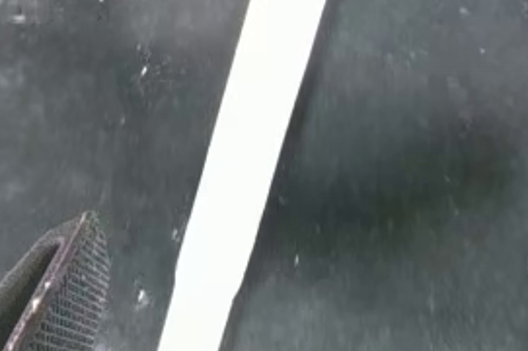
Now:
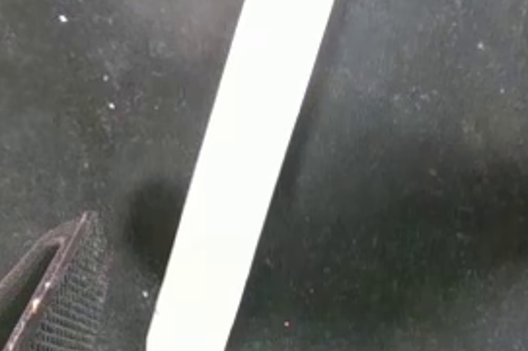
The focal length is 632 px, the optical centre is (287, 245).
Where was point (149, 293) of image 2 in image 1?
[177, 233]
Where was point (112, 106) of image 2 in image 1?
[144, 70]
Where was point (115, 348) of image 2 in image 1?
[149, 281]
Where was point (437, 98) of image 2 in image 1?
[425, 58]
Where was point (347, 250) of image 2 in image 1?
[349, 193]
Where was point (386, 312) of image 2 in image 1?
[384, 248]
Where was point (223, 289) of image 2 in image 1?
[240, 224]
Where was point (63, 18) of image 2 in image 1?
out of view
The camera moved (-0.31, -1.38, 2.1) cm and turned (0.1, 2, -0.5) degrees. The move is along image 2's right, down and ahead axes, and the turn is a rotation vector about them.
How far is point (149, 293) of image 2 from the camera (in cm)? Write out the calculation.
In image 1: (177, 233)
Lens distortion: small
Without the rotation = (177, 233) rotated by (-0.1, -2, 0.5) degrees = (154, 233)
Parallax in y = 233 - 293 = -60 px
Pixels from centre = 233 - 245 = -12 px
Depth = (focal length × move down - pixels from centre × move ahead) / parallax = (632 × (-1.38) - (-12) × 2.1) / (-60) = (-872.16 - (-25.2)) / (-60) = -846.96 / (-60) = 14.1 cm
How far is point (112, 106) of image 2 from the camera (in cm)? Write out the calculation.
In image 1: (144, 70)
Lens distortion: small
Without the rotation = (144, 70) rotated by (-0.1, -2, 0.5) degrees = (122, 68)
Parallax in y = 68 - 106 = -38 px
Pixels from centre = 68 - 245 = -177 px
Depth = (focal length × move down - pixels from centre × move ahead) / parallax = (632 × (-1.38) - (-177) × 2.1) / (-38) = (-872.16 - (-371.7)) / (-38) = -500.46 / (-38) = 13.2 cm
